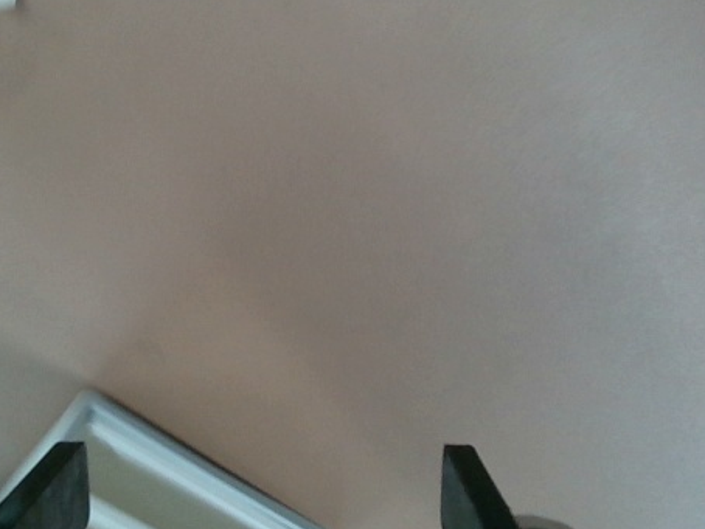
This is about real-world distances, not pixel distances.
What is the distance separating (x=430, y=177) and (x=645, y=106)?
4.73 inches

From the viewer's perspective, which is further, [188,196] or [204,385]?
[204,385]

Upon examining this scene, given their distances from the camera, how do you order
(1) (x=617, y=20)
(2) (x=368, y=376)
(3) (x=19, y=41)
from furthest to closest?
(2) (x=368, y=376) > (3) (x=19, y=41) > (1) (x=617, y=20)

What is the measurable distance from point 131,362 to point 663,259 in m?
0.40

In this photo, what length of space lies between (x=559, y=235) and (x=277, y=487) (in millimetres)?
347

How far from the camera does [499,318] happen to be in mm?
423

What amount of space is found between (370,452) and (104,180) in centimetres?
30.7

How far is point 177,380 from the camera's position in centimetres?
49.0

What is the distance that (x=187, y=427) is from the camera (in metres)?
0.52

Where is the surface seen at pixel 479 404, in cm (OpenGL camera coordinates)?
(9.5, -10.6, -47.0)

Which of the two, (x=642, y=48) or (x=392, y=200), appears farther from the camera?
(x=392, y=200)

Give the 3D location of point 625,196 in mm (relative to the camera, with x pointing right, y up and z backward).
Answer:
(159, 40, -365)

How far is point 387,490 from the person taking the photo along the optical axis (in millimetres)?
540

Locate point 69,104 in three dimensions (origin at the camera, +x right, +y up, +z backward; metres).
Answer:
(-0.178, 0.100, -0.361)

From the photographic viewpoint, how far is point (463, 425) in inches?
19.07

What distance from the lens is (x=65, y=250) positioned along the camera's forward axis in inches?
16.73

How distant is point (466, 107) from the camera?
13.50 inches

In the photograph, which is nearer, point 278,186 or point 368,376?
point 278,186

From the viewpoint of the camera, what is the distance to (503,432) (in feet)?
1.59

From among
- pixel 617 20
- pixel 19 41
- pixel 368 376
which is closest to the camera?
pixel 617 20

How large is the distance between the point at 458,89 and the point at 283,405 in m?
0.29

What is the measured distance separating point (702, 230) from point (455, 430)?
0.23 metres

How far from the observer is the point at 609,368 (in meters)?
0.44
